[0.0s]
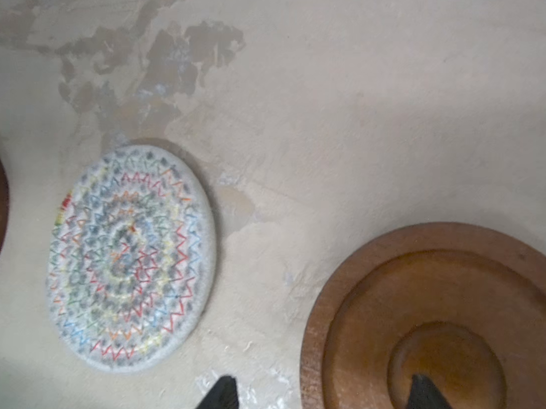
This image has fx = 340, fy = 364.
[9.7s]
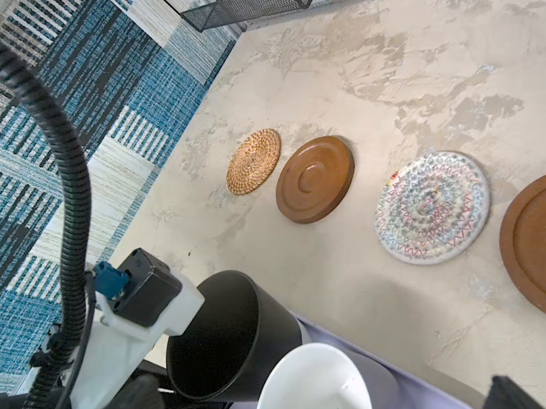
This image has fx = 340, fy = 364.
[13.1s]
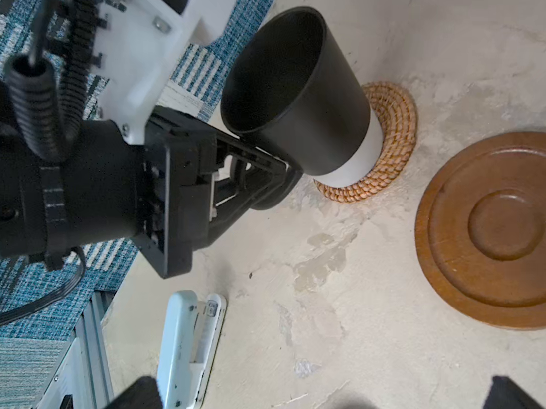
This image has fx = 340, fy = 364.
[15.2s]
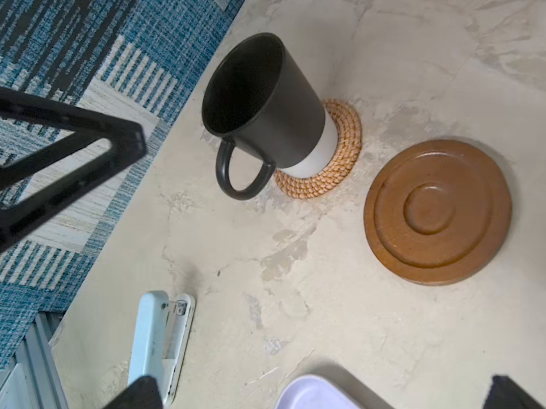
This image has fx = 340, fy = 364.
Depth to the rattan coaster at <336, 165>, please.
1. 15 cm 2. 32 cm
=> 2.
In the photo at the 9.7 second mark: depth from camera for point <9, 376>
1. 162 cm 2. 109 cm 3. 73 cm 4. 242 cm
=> 3.
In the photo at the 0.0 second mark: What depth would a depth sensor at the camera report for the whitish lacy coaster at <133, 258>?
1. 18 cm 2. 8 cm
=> 1.
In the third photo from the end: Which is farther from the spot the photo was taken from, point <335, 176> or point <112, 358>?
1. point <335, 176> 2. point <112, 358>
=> 1.
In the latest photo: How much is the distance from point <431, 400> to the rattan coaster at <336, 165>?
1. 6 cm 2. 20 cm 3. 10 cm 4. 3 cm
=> 2.
